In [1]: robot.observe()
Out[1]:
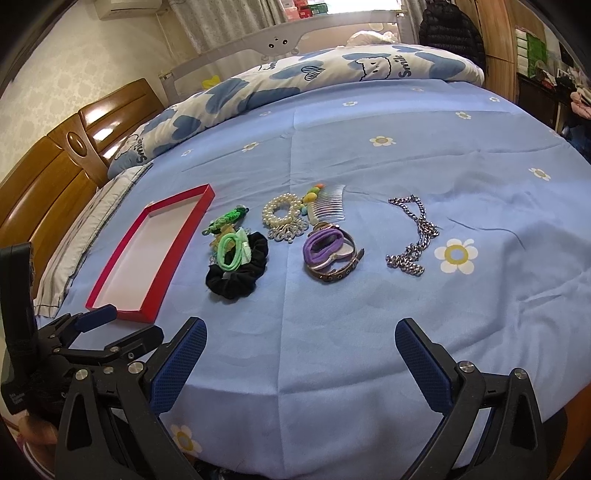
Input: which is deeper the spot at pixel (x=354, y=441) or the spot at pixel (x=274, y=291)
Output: the spot at pixel (x=274, y=291)
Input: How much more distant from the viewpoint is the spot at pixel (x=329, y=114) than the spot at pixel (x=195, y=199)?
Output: 11.9 centimeters
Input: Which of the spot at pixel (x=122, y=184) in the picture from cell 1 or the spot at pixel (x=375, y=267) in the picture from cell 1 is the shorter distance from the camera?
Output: the spot at pixel (x=375, y=267) in the picture from cell 1
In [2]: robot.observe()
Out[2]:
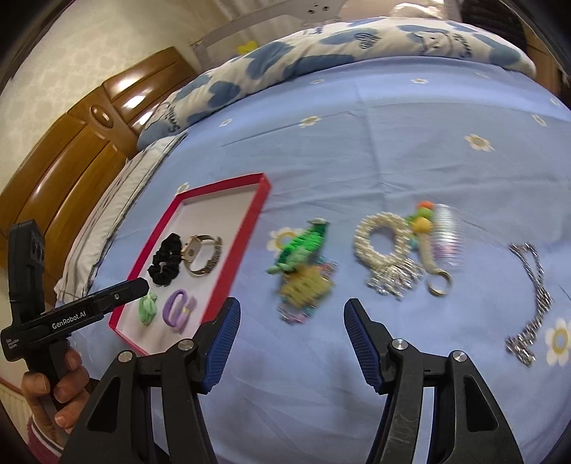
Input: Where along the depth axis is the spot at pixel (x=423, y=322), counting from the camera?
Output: 14.7 centimeters
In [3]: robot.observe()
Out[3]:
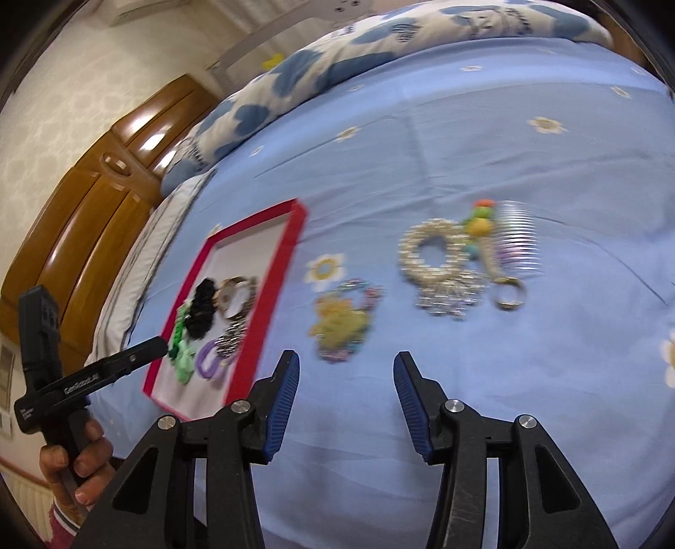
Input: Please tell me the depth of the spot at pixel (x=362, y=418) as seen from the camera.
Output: 15.9 centimeters
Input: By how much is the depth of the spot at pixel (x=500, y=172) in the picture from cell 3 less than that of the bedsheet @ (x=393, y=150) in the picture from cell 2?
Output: 6.3 centimeters
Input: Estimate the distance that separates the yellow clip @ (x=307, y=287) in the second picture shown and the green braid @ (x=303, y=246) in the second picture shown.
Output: 3.6 centimeters
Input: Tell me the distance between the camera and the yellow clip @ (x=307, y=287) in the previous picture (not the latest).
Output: 18.1 centimeters
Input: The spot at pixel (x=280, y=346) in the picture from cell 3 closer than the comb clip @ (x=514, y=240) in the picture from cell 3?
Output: no
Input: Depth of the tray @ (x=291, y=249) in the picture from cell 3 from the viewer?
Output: 29.3 centimeters
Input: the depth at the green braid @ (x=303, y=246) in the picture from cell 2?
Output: 19.1 centimeters
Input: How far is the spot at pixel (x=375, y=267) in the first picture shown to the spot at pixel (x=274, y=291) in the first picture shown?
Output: 10.4 centimeters
